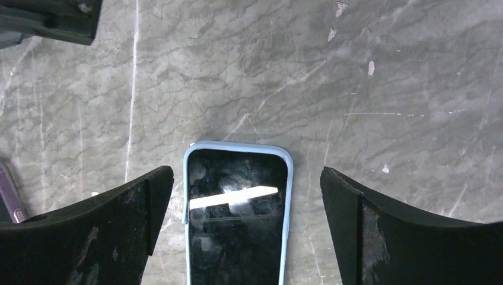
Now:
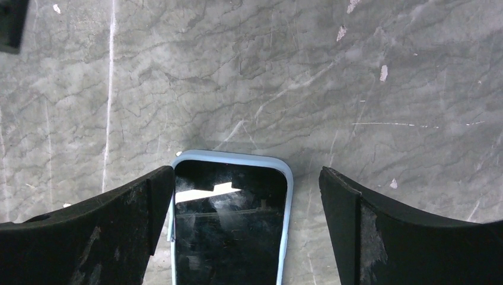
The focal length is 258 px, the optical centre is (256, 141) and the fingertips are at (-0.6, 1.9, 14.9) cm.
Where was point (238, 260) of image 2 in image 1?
[245, 242]
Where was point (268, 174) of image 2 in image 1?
[270, 160]
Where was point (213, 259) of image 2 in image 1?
[222, 240]
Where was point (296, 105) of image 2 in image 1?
[295, 99]
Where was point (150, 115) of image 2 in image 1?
[167, 111]
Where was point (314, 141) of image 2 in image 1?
[311, 130]
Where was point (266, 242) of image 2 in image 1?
[270, 224]
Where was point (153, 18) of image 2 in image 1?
[170, 27]
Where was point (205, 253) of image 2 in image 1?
[215, 234]
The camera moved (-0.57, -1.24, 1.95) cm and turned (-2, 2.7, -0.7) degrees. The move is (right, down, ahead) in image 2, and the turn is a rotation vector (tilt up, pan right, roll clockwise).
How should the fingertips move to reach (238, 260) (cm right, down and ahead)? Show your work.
In image 1: (245, 242)
Lens distortion: small
Corrected for the turn = (245, 242) rotated by (2, -2.7, 0.7) degrees = (232, 232)
Disparity in y = 232 − 260 = -28 px
Pixels from centre = 232 − 141 = 91 px
Depth = (focal length × move down − pixels from centre × move ahead) / disparity = (258 × (-1.24) − 91 × 1.95) / (-28) = (-319.92 − 177.45) / (-28) = -497.37 / (-28) = 17.8 cm
Right of the camera = (x − centre x) × depth / focal length = (238 − 256) × 17.8 / 258 = -1.2 cm
Down from the camera = (y − centre y) × depth / focal length = (260 − 141) × 17.8 / 258 = 8.2 cm
From the fingertips = (right, down, depth) − fingertips = (-1.2, 8.2, 17.8) − (-0.6, 1.9, 14.9) = (-0.6, 6.3, 2.9) cm
Between the fingers? no
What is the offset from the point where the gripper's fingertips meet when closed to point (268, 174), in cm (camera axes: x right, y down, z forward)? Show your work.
In image 1: (270, 160)
Lens distortion: small
Corrected for the turn = (270, 160) rotated by (2, -2.7, 0.7) degrees = (258, 151)
Disparity in y = 151 − 174 = -23 px
Pixels from centre = 151 − 141 = 10 px
Depth = (focal length × move down − pixels from centre × move ahead) / disparity = (258 × (-1.24) − 10 × 1.95) / (-23) = (-319.92 − 19.5) / (-23) = -339.42 / (-23) = 14.8 cm
Right of the camera = (x − centre x) × depth / focal length = (268 − 256) × 14.8 / 258 = 0.7 cm
Down from the camera = (y − centre y) × depth / focal length = (174 − 141) × 14.8 / 258 = 1.9 cm
From the fingertips = (right, down, depth) − fingertips = (0.7, 1.9, 14.8) − (-0.6, 1.9, 14.9) = (1.3, 0.0, -0.1) cm
Between the fingers? yes
